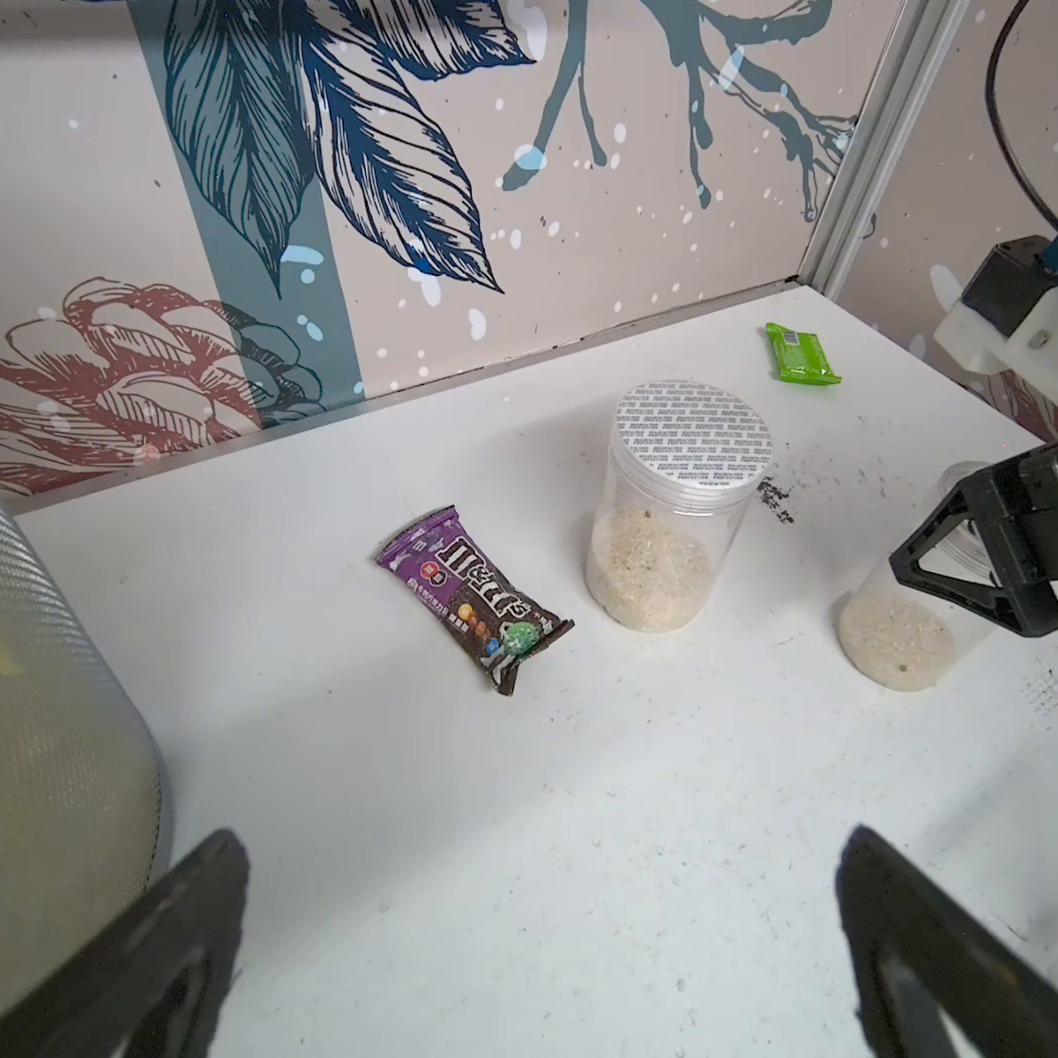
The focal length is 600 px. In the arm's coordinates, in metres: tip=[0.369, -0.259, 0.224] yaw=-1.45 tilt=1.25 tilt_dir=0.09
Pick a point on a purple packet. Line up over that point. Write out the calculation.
Purple packet: pixel (497, 622)
Where the gripper would land: (490, 1031)
Offset right in the image ~ -0.006 m
Offset up in the image ~ 0.170 m
Image right, in the arm's axes = (cos(yaw), sin(yaw)) = (cos(-1.45), sin(-1.45)) = (0.121, -0.993)
Image up, in the arm's axes = (-sin(yaw), cos(yaw)) = (0.993, 0.121)
Move = offset right * image right + offset up * image up = -0.006 * (0.121, -0.993) + 0.170 * (0.993, 0.121) = (0.168, 0.027) m
New position = tip + move = (0.369, -0.259) + (0.168, 0.027) = (0.537, -0.232) m
Distance to move = sqrt(0.168**2 + 0.027**2) = 0.170 m
Lined up before moving (within 0.02 m)? 0.170 >= 0.02, so no
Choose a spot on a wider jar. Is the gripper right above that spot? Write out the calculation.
Wider jar: pixel (691, 443)
Where the gripper would land: (490, 1031)
Offset right in the image ~ 0.087 m
Offset up in the image ~ 0.208 m
Image right, in the arm's axes = (cos(yaw), sin(yaw)) = (cos(-1.45), sin(-1.45)) = (0.121, -0.993)
Image up, in the arm's axes = (-sin(yaw), cos(yaw)) = (0.993, 0.121)
Move = offset right * image right + offset up * image up = 0.087 * (0.121, -0.993) + 0.208 * (0.993, 0.121) = (0.217, -0.061) m
New position = tip + move = (0.369, -0.259) + (0.217, -0.061) = (0.586, -0.320) m
Distance to move = sqrt(0.217**2 + (-0.061)**2) = 0.225 m
Lined up (within 0.02 m)? 0.225 >= 0.02, so no
